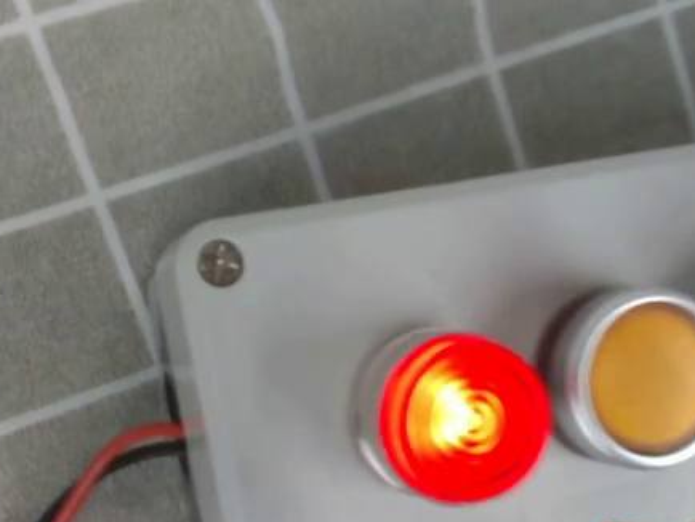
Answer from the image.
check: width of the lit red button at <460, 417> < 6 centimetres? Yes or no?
Yes
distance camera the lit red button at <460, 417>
5.4 inches
